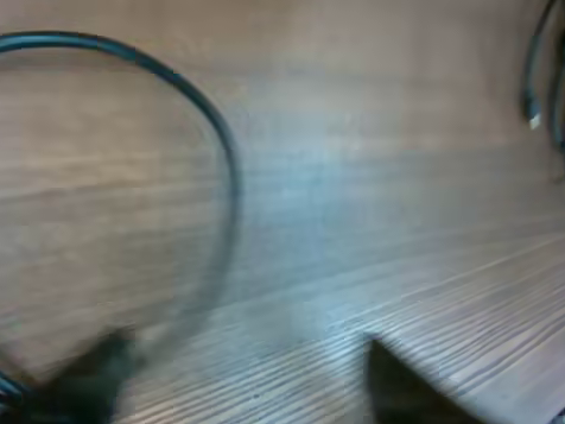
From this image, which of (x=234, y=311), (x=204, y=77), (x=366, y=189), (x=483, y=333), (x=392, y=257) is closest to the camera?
(x=204, y=77)

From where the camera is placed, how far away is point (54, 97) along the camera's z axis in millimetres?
161

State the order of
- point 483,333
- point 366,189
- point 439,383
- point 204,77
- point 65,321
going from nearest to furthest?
point 65,321 → point 204,77 → point 366,189 → point 439,383 → point 483,333

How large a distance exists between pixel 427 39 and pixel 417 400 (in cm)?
30.5

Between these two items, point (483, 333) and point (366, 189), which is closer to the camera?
point (366, 189)

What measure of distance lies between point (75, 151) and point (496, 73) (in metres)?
0.368

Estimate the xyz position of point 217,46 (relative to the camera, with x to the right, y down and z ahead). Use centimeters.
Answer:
(-3.5, -8.9, 20.4)

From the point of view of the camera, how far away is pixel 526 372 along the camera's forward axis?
1.657 ft

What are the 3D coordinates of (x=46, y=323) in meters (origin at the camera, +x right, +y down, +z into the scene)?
(-0.110, 0.052, 0.170)

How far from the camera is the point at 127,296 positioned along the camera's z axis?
7.55 inches

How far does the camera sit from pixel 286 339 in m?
0.260

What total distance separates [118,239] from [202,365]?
0.092 m

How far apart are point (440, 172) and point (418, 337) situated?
5.79 inches

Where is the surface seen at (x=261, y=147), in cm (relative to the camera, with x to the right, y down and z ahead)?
(-1.3, -3.8, 22.9)

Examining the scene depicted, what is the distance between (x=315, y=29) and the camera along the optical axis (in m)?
0.240

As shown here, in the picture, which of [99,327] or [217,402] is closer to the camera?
[99,327]

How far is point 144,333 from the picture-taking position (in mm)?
200

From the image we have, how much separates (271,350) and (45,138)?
0.183 meters

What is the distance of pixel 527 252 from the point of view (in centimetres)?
46.0

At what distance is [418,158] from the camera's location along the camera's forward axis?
12.50 inches

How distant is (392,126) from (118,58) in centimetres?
19.9

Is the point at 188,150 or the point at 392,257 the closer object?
the point at 188,150

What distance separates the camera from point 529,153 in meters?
0.429
